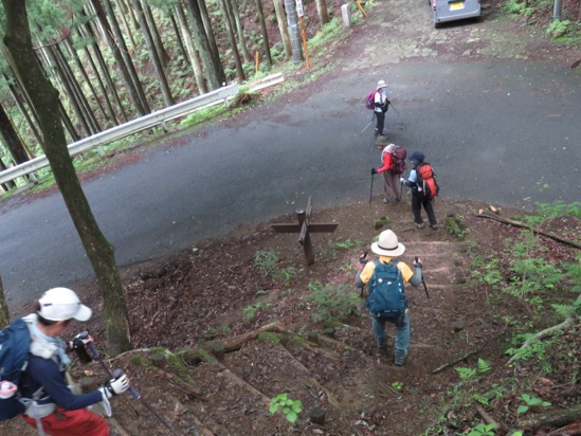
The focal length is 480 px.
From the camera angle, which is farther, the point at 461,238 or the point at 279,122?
the point at 279,122

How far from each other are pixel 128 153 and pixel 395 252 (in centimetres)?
1165

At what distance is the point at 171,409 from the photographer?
490cm

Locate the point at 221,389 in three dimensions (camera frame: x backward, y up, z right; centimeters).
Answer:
(-516, -182, -73)

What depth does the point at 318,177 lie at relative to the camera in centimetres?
1140

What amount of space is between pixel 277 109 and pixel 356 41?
5.09 m

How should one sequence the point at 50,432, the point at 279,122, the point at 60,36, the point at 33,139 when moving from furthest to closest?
1. the point at 33,139
2. the point at 60,36
3. the point at 279,122
4. the point at 50,432

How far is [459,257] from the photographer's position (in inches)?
311

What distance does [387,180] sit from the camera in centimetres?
975

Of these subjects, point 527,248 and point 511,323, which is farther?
point 527,248

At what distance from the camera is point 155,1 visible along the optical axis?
57.1 feet

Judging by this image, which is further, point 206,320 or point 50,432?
point 206,320

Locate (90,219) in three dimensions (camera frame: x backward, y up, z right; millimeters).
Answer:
(-7081, -18, -2941)

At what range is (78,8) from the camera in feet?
57.3

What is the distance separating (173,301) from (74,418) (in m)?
5.14

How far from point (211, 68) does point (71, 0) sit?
18.0ft

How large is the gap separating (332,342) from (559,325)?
261cm

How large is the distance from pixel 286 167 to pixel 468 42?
8.11 meters

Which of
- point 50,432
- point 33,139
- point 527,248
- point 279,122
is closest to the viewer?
point 50,432

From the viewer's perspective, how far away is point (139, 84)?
2257 cm

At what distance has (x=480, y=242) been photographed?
823 centimetres

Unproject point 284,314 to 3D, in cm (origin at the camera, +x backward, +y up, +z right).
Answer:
(-759, -152, -10)

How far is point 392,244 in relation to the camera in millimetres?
5352
